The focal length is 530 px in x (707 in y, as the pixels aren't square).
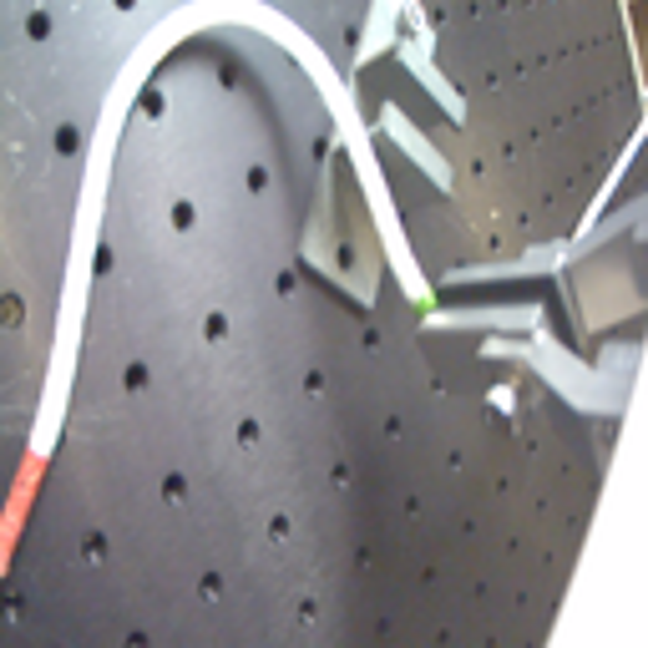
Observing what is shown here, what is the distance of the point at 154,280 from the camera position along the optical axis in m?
0.137

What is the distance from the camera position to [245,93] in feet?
0.501

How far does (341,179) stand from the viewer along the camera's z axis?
0.169 meters

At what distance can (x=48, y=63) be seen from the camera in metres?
0.119

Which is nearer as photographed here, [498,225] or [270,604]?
[270,604]

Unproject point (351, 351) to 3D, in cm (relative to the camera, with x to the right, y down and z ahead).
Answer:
(0.8, 0.6, 17.6)

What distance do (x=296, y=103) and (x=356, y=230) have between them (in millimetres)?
37

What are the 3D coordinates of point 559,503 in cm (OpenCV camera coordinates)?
(12.0, 6.9, 25.5)

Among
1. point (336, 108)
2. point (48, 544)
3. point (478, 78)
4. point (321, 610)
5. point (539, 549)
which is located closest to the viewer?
point (48, 544)

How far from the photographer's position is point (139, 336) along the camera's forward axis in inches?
5.31

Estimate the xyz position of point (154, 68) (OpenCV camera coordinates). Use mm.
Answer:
(-48, -54, 136)

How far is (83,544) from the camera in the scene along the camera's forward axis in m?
0.127

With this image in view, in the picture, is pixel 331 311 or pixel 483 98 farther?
pixel 483 98

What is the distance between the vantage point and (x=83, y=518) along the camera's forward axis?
12.5cm

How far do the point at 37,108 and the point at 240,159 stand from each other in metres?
0.059

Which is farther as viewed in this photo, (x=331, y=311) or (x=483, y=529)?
(x=483, y=529)

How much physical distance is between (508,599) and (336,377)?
0.132 m

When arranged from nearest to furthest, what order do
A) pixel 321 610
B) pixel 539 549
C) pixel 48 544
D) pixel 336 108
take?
pixel 48 544, pixel 336 108, pixel 321 610, pixel 539 549

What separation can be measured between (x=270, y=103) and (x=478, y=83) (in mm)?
106

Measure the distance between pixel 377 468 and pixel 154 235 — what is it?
0.095 metres

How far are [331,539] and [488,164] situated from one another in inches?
5.30

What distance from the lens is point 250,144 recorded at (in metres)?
0.154

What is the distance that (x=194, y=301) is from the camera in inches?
5.67
